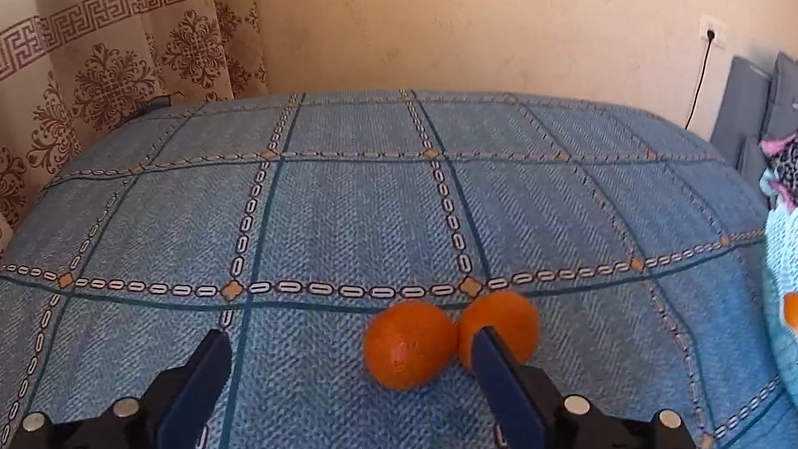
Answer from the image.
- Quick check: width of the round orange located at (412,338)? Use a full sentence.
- To fit around the round orange located at (412,338), the fingers should spread 3.8 centimeters.
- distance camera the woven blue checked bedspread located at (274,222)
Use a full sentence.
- Along the camera's viewing axis, the woven blue checked bedspread is 21.5 centimeters out.
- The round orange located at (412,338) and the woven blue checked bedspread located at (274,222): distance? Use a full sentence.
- A string stretched from the round orange located at (412,338) to the woven blue checked bedspread located at (274,222) would measure 12.0 centimeters.
